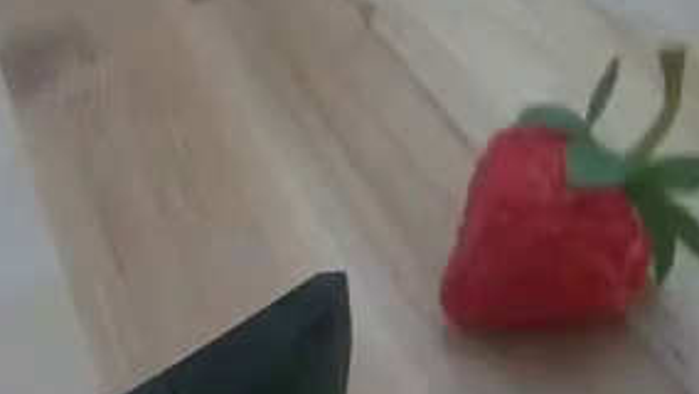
Verify: the point at (x=670, y=40) has smaller depth from the camera than the small red toy strawberry at (x=547, y=227). Return a boolean.
False
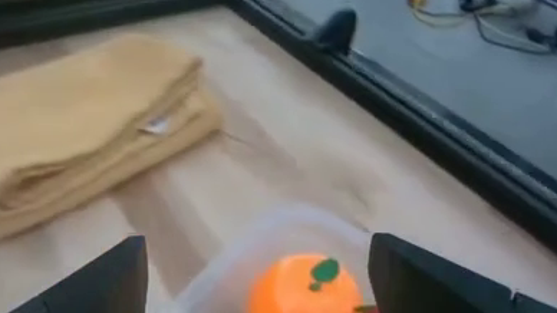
Verify: the point at (x=82, y=214) has smaller depth from the camera than the point at (x=241, y=50). Return a boolean.
True
